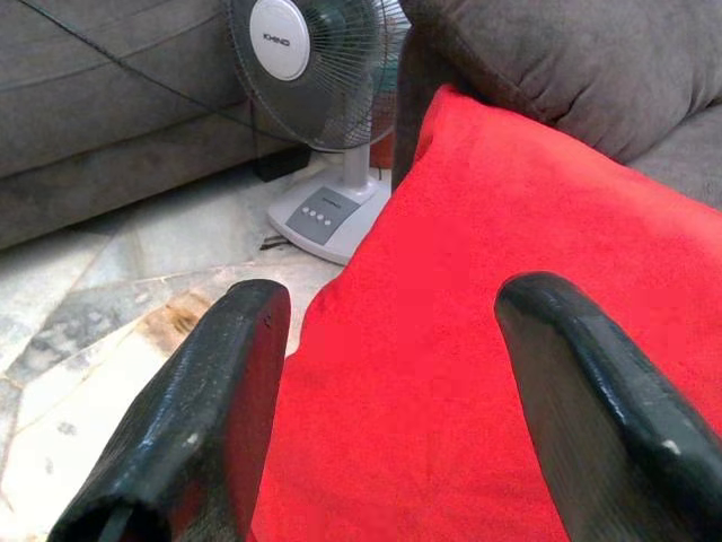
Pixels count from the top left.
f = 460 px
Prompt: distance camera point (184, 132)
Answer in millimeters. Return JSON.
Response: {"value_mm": 806}

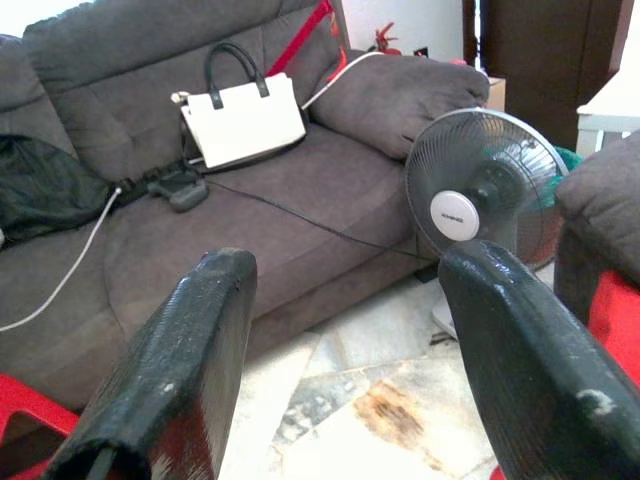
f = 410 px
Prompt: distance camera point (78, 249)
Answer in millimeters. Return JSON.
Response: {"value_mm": 912}

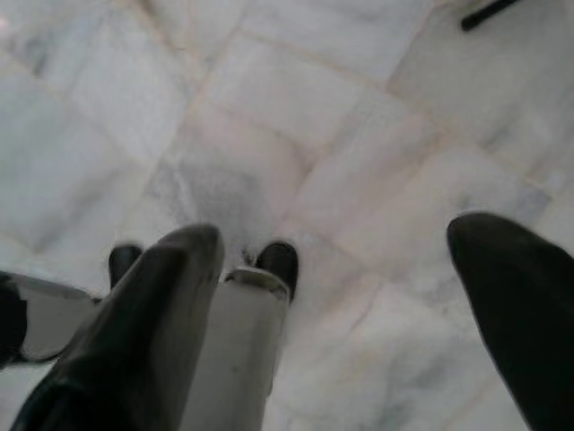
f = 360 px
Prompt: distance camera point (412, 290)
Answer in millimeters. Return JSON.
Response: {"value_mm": 621}

